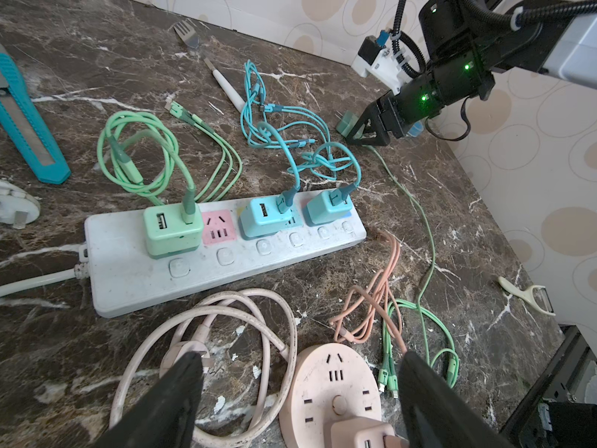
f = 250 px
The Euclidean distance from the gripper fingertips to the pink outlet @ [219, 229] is 7 in.
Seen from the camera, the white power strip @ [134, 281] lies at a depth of 8 in.
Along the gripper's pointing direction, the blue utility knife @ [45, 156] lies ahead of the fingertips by 7 in.
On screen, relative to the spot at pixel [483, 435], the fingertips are higher.
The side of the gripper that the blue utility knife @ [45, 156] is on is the left.
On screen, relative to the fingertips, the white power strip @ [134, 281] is higher.
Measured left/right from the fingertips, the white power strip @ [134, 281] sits 5 in to the left.
